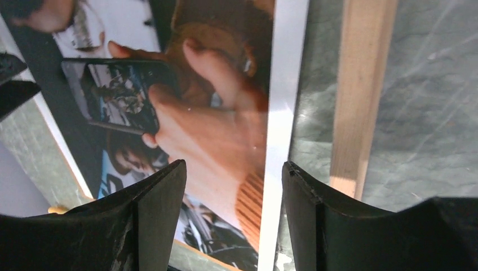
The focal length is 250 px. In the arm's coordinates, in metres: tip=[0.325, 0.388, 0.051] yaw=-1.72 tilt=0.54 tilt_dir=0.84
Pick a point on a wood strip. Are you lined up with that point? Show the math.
Wood strip: pixel (369, 14)
Where the gripper would land: (257, 136)
Error right in the image ≈ 0.053 m
Error up in the image ≈ 0.085 m
Image right, in the arm's axes = (cos(yaw), sin(yaw)) = (cos(-1.72), sin(-1.72)) = (-0.149, -0.989)
Image up, in the arm's axes = (-sin(yaw), cos(yaw)) = (0.989, -0.149)
Move = error right × image right + error up × image up = 0.053 × (-0.149, -0.989) + 0.085 × (0.989, -0.149) = (0.076, -0.065) m
Target = tip + move = (0.325, 0.388) + (0.076, -0.065) = (0.401, 0.323) m
Distance to move = √(0.076² + (-0.065)²) = 0.100 m
Lined up (within 0.02 m)? 0.100 ≥ 0.02, so no
